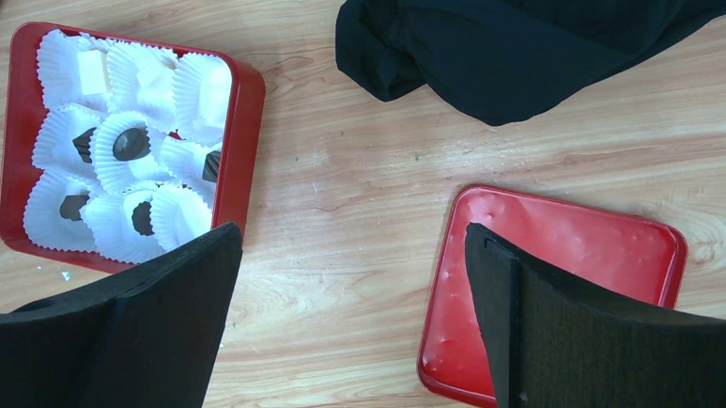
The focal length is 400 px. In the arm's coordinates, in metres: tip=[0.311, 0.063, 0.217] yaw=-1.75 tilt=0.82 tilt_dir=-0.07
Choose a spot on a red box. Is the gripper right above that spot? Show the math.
Red box: at (27, 112)
Where the gripper would land: (388, 191)
Gap right in the image ≈ -0.294 m
Gap up in the image ≈ 0.066 m
Image right, in the arm's axes = (cos(yaw), sin(yaw)) = (cos(-1.75), sin(-1.75)) = (-0.178, -0.984)
Image up, in the arm's axes = (-sin(yaw), cos(yaw)) = (0.984, -0.178)
Move = gap right × image right + gap up × image up = -0.294 × (-0.178, -0.984) + 0.066 × (0.984, -0.178) = (0.117, 0.278) m
New position = tip + move = (0.311, 0.063) + (0.117, 0.278) = (0.428, 0.341) m
Distance to move = √(0.117² + 0.278²) = 0.302 m
Lined up (within 0.02 m)? 0.302 ≥ 0.02, so no
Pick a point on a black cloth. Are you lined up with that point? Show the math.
Black cloth: at (505, 29)
Where the gripper would land: (388, 191)
Gap right in the image ≈ 0.079 m
Gap up in the image ≈ 0.109 m
Image right, in the arm's axes = (cos(yaw), sin(yaw)) = (cos(-1.75), sin(-1.75)) = (-0.178, -0.984)
Image up, in the arm's axes = (-sin(yaw), cos(yaw)) = (0.984, -0.178)
Move = gap right × image right + gap up × image up = 0.079 × (-0.178, -0.984) + 0.109 × (0.984, -0.178) = (0.093, -0.097) m
New position = tip + move = (0.311, 0.063) + (0.093, -0.097) = (0.404, -0.034) m
Distance to move = √(0.093² + (-0.097)²) = 0.134 m
Lined up (within 0.02 m)? 0.134 ≥ 0.02, so no
